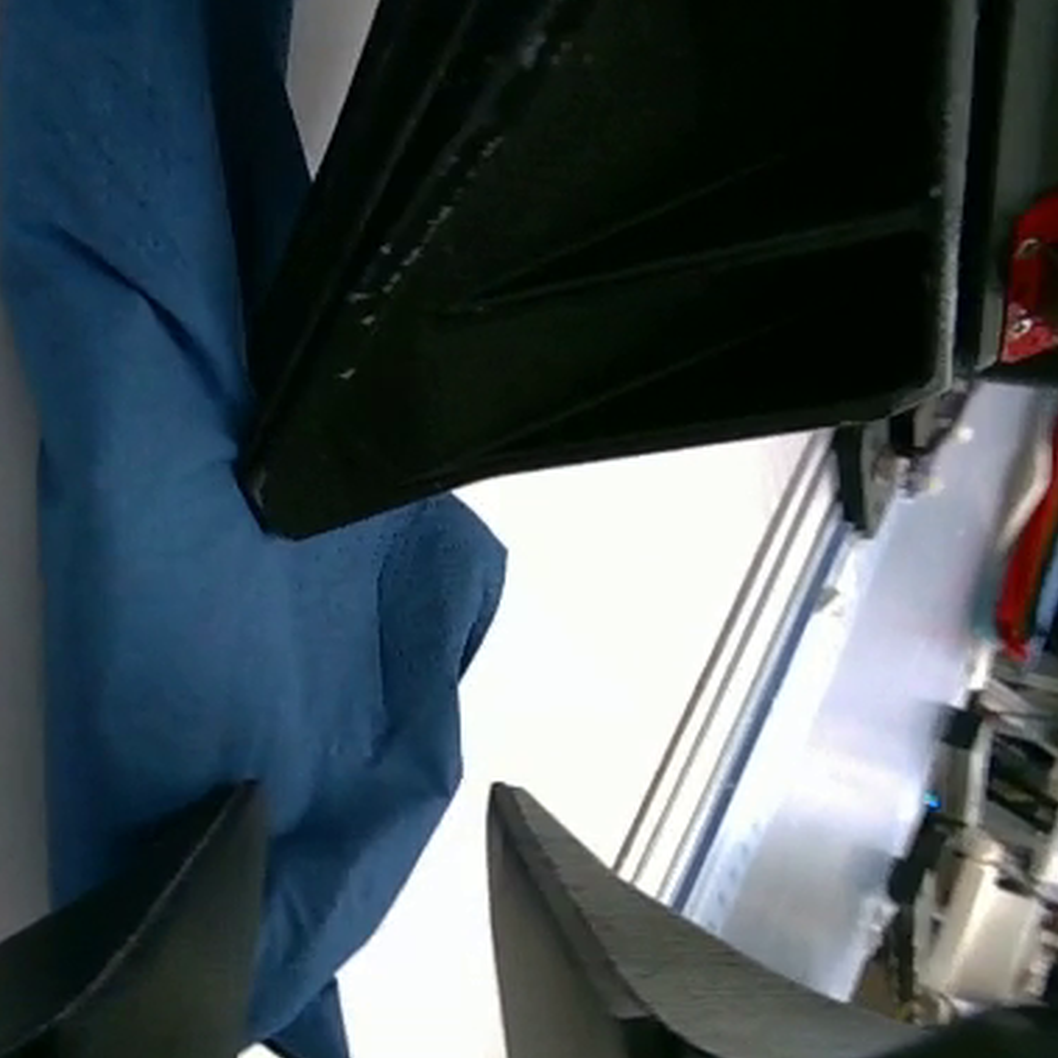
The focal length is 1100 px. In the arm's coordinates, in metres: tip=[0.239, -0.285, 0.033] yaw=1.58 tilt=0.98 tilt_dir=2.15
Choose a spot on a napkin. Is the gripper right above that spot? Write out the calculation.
Napkin: pixel (163, 556)
Going straight down, the gripper lands at: (280, 775)
Error right in the image: about -0.018 m
Error up in the image: about 0.037 m
Image right, in the arm's axes = (cos(yaw), sin(yaw)) = (cos(1.58), sin(1.58)) = (-0.009, 1.000)
Image up, in the arm's axes = (-sin(yaw), cos(yaw)) = (-1.000, -0.009)
Move = error right * image right + error up * image up = -0.018 * (-0.009, 1.000) + 0.037 * (-1.000, -0.009) = (-0.037, -0.018) m
New position = tip + move = (0.239, -0.285) + (-0.037, -0.018) = (0.202, -0.303) m
Length of the move = sqrt((-0.037)^2 + (-0.018)^2) = 0.041 m
Lined up (within 0.02 m)? 0.041 >= 0.02, so no
